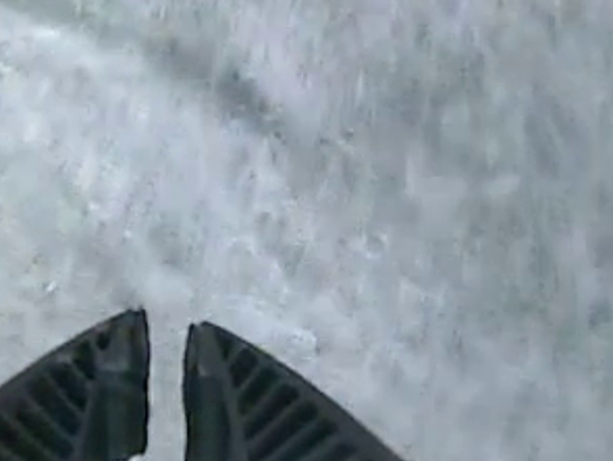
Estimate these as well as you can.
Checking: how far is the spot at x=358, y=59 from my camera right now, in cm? 18.7cm
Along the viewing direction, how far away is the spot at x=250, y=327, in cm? 19.8cm
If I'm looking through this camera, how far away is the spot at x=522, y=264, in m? 0.200m
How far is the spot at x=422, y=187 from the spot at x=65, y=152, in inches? 2.9in
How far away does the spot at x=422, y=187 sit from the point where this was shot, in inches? 7.7in
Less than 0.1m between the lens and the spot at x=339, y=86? nope
